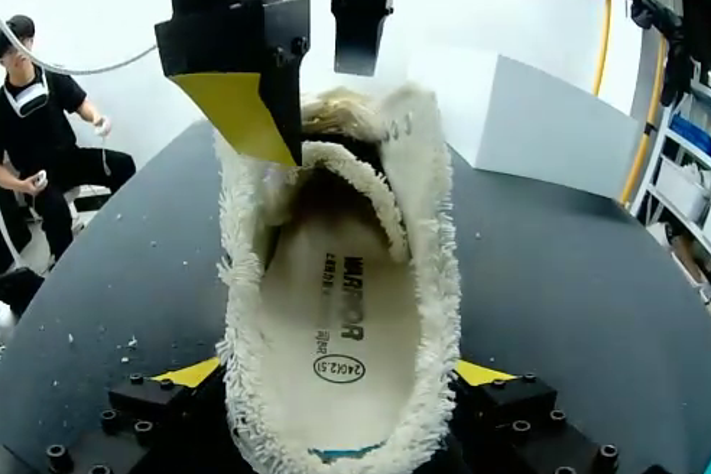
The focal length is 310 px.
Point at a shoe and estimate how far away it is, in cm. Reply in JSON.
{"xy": [338, 351], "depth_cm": 10.3}
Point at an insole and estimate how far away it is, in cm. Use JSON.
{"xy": [338, 320], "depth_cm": 11.3}
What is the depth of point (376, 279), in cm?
13.1
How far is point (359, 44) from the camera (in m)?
0.13
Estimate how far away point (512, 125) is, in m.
0.28
